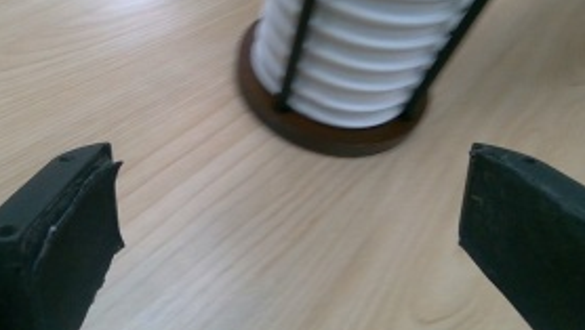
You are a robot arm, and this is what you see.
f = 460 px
Query: What distance is the spot at (539, 89) from the camera at in m? Leave out the unit.
Result: 0.292
Query: Find which of the spot at (447, 225) and the spot at (373, 13) lies farther from the camera.
Result: spot at (447, 225)
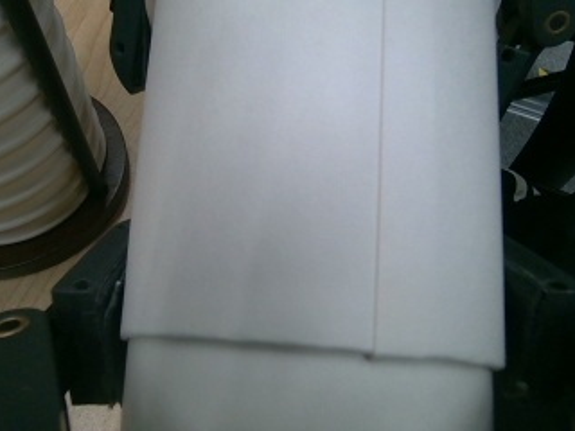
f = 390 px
Query: What distance is the spot at (265, 24) from the camera at in m? Leave out the unit.
Result: 0.063
Query: Find which of the spot at (529, 401) and the spot at (61, 219) lies farther from the camera.
Result: spot at (61, 219)
